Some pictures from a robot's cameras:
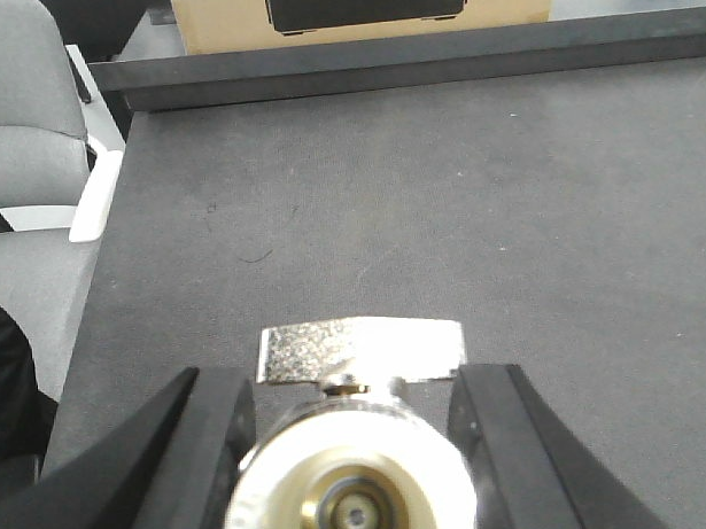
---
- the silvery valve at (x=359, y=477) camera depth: 9 centimetres
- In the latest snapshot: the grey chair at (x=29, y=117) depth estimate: 93 centimetres
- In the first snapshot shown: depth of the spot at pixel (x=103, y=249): 63 centimetres
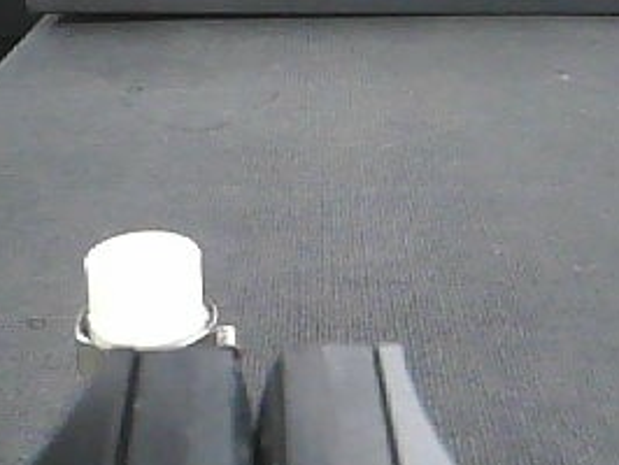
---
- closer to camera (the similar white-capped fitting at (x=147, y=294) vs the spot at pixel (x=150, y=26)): the similar white-capped fitting at (x=147, y=294)
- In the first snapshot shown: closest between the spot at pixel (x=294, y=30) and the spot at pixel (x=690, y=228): the spot at pixel (x=690, y=228)
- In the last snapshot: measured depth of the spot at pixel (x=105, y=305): 35 centimetres
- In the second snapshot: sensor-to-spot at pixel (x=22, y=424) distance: 41 centimetres
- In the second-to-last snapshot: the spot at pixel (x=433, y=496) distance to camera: 9 centimetres
